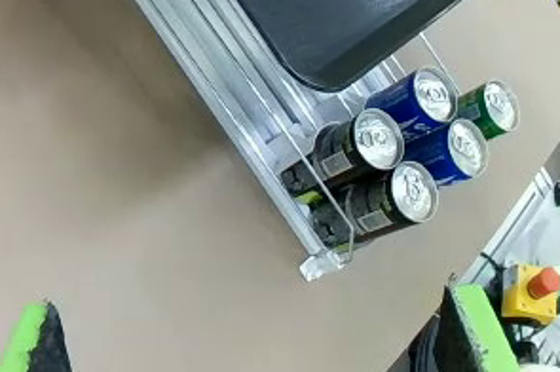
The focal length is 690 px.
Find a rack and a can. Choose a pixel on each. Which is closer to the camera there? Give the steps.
Rack: at (270, 116), depth ≈ 64.8 cm
Can: at (418, 99), depth ≈ 55.5 cm
Compare the depths: 55.5 < 64.8
Closer to the camera: can
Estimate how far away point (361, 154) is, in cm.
53.0
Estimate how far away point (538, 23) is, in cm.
95.7
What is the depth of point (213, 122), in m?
0.626
